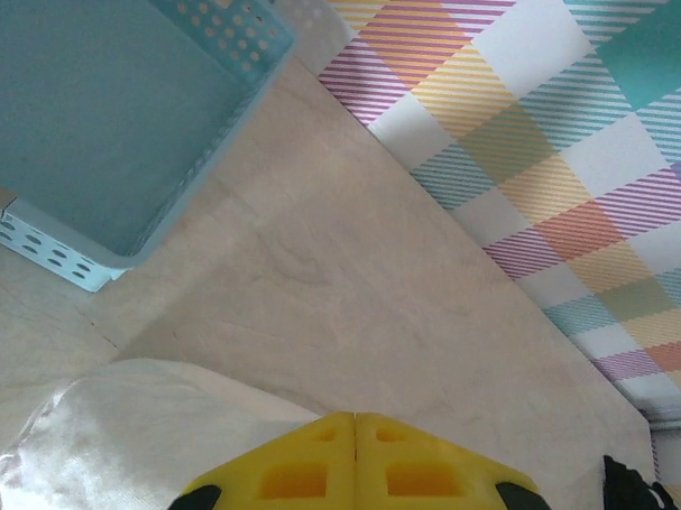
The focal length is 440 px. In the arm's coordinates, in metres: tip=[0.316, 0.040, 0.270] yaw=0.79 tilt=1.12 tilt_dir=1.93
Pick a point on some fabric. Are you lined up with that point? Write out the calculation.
Fabric: pixel (116, 443)
Where the gripper would land if lowered vertically: (94, 480)
Error right in the image ~ 0.006 m
Error up in the image ~ 0.018 m
Image right, in the arm's axes = (cos(yaw), sin(yaw)) = (cos(0.79), sin(0.79)) = (0.704, 0.710)
Image up, in the arm's axes = (-sin(yaw), cos(yaw)) = (-0.710, 0.704)
Move = error right * image right + error up * image up = 0.006 * (0.704, 0.710) + 0.018 * (-0.710, 0.704) = (-0.009, 0.017) m
New position = tip + move = (0.316, 0.040) + (-0.009, 0.017) = (0.307, 0.057) m
Length of the move = sqrt((-0.009)**2 + 0.017**2) = 0.019 m
Lined up (within 0.02 m)? 0.019 < 0.02, so yes
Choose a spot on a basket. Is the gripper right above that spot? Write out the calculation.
Basket: pixel (128, 95)
Where the gripper would land if lowered vertically: (94, 480)
Error right in the image ~ -0.043 m (measured in the arm's xy plane; from this camera angle, the point appears right of the landing spot)
Error up in the image ~ 0.283 m
Image right, in the arm's axes = (cos(yaw), sin(yaw)) = (cos(0.79), sin(0.79)) = (0.704, 0.710)
Image up, in the arm's axes = (-sin(yaw), cos(yaw)) = (-0.710, 0.704)
Move = error right * image right + error up * image up = -0.043 * (0.704, 0.710) + 0.283 * (-0.710, 0.704) = (-0.231, 0.169) m
New position = tip + move = (0.316, 0.040) + (-0.231, 0.169) = (0.085, 0.209) m
Length of the move = sqrt((-0.231)**2 + 0.169**2) = 0.286 m
Lined up (within 0.02 m)? 0.286 >= 0.02, so no
